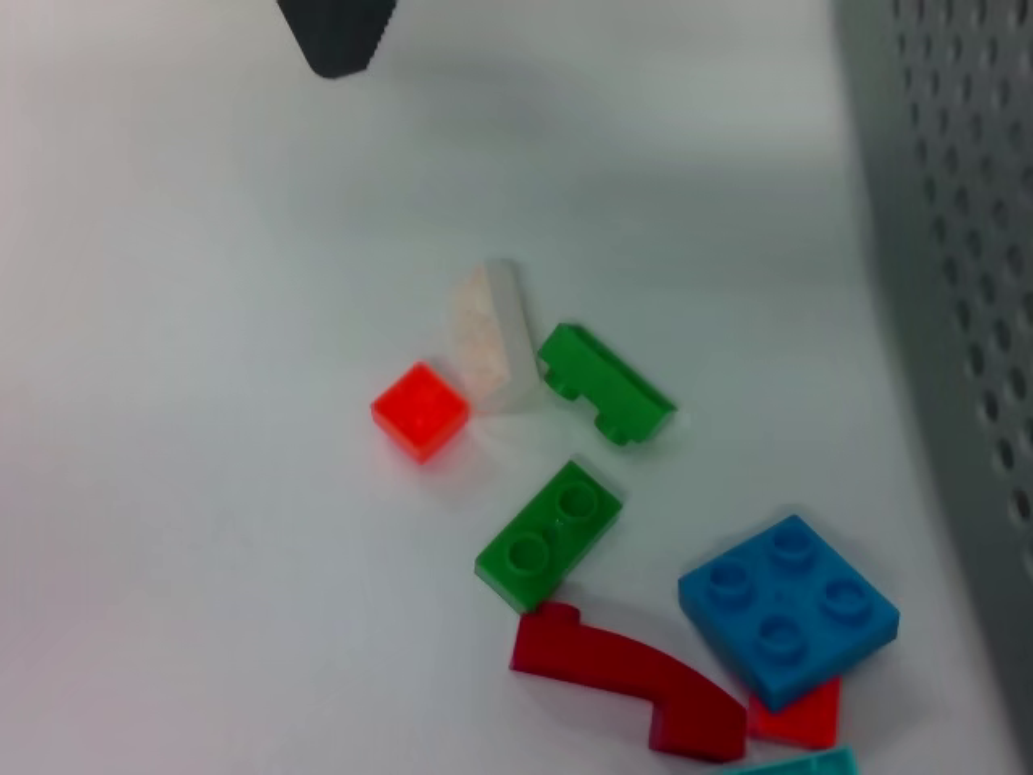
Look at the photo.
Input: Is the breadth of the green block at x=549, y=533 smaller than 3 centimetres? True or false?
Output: true
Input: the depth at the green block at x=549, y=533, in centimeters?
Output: about 21.0 centimetres
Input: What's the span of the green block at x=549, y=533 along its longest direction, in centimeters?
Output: about 3.3 centimetres
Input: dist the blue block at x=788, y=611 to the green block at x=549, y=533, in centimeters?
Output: about 5.1 centimetres
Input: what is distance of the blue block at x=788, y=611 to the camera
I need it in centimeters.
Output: about 19.9 centimetres
